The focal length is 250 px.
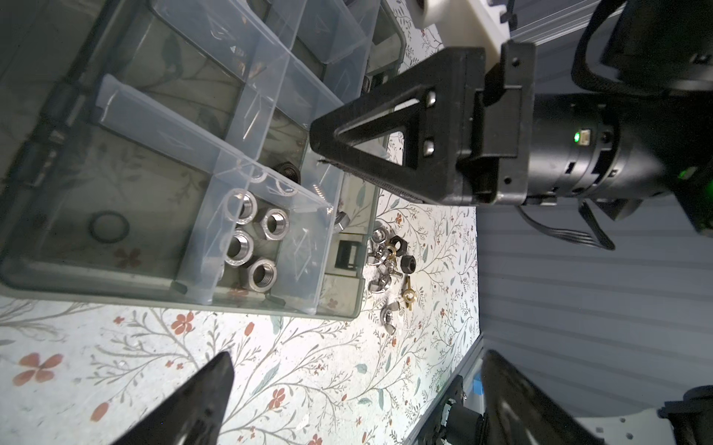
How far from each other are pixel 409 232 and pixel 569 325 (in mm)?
519

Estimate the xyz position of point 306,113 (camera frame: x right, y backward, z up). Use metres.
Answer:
(-0.043, -0.211, 0.086)

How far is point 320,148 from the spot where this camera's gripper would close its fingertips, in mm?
101

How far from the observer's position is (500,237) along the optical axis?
682 millimetres

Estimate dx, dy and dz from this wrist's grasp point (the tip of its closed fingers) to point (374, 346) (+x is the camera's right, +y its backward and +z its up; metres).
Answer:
(0.024, -0.229, -0.099)

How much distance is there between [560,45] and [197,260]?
83.9 cm

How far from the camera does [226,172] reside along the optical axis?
6.16 inches

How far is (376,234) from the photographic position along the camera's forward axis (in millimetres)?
320

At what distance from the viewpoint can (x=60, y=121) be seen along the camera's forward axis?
0.306ft

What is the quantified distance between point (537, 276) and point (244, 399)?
70.0 cm

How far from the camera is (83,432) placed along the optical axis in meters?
0.128

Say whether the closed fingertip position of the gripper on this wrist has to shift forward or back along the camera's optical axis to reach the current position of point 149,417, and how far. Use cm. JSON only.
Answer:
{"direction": "back", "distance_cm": 3.0}

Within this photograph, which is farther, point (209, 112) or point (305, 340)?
point (305, 340)

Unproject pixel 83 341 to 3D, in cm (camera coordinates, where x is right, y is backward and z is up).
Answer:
(-14.0, -12.8, -5.7)

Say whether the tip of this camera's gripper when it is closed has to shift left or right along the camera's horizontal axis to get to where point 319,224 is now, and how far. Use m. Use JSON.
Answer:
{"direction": "left", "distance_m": 0.027}

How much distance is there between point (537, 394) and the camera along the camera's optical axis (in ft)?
0.233

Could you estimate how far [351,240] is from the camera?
0.796 ft

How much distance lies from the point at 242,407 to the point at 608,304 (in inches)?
29.13

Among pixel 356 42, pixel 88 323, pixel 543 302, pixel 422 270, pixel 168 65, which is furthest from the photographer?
pixel 543 302

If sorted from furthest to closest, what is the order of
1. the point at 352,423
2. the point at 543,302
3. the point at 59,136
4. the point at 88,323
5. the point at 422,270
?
the point at 543,302 > the point at 422,270 > the point at 352,423 > the point at 88,323 > the point at 59,136

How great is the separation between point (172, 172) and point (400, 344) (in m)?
0.344

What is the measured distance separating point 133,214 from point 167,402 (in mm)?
117

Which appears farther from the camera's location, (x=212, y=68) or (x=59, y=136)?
(x=212, y=68)

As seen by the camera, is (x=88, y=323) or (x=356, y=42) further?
(x=356, y=42)

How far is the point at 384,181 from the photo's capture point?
0.425ft

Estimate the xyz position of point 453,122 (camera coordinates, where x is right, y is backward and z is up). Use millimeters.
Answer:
(45, -115, 43)

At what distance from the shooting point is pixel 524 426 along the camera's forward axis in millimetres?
72
